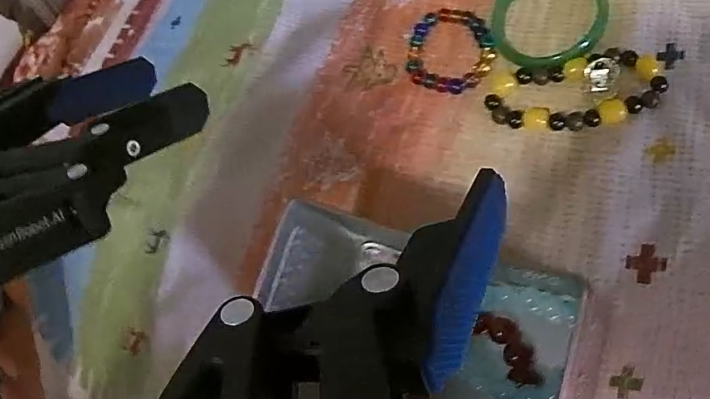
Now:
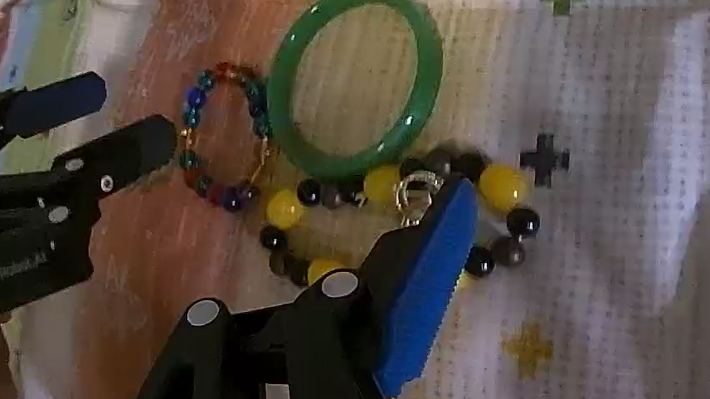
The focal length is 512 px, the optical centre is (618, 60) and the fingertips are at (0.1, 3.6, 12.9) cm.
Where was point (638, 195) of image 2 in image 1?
out of view
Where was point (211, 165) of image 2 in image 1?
[435, 68]
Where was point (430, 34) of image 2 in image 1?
out of view
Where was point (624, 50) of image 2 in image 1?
out of view
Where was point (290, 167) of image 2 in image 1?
[507, 63]
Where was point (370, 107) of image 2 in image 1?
[563, 32]
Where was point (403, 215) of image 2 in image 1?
[589, 84]
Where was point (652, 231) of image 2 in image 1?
out of view
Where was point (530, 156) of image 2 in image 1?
[662, 54]
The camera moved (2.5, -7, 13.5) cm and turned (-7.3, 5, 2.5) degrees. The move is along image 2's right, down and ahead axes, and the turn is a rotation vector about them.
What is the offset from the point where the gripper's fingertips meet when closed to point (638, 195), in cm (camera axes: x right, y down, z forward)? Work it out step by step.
Same point in image 1: out of view, so can't triangulate
Estimated depth ≈ 14.4 cm
Right of the camera = (x − centre x) × depth / focal length = (638 − 618) × 14.4 / 512 = 0.6 cm
Down from the camera = (y − centre y) × depth / focal length = (195 − 60) × 14.4 / 512 = 3.8 cm
From the fingertips = (right, down, depth) − fingertips = (0.6, 3.8, 14.4) − (0.1, 3.6, 12.9) = (0.5, 0.2, 1.5) cm
Between the fingers? maybe
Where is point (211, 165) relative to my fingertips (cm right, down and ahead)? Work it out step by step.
Same point in image 1: (435, 68)
Lens distortion: too large to triangulate
Estimated depth ≈ 15.4 cm
Right of the camera ≈ -16.4 cm
Down from the camera ≈ 4.2 cm
From the fingertips = (right, down, depth) − fingertips = (-16.4, 4.2, 15.4) − (0.1, 3.6, 12.9) = (-16.5, 0.6, 2.5) cm
Between the fingers? no
